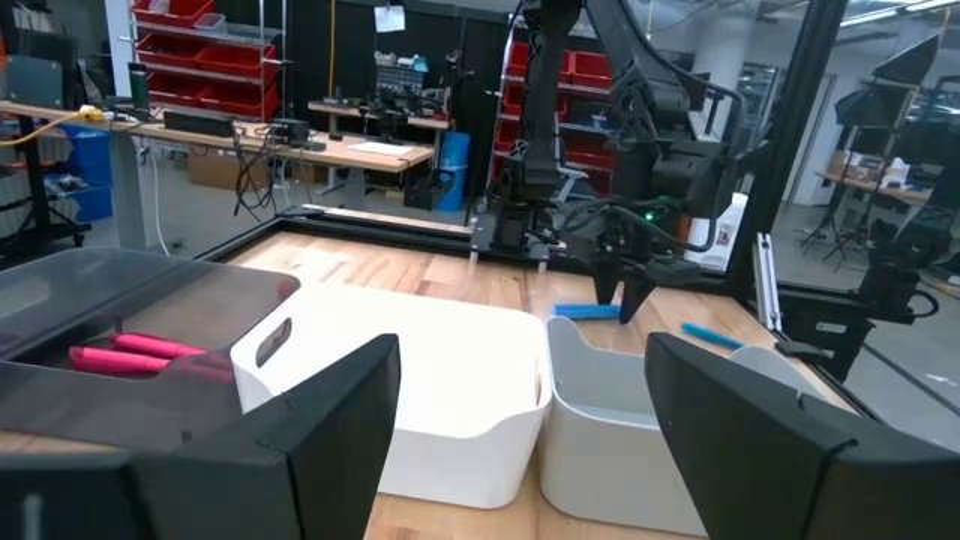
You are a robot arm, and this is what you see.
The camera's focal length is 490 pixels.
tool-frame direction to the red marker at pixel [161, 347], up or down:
Down.
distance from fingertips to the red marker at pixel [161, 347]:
39.7 centimetres.
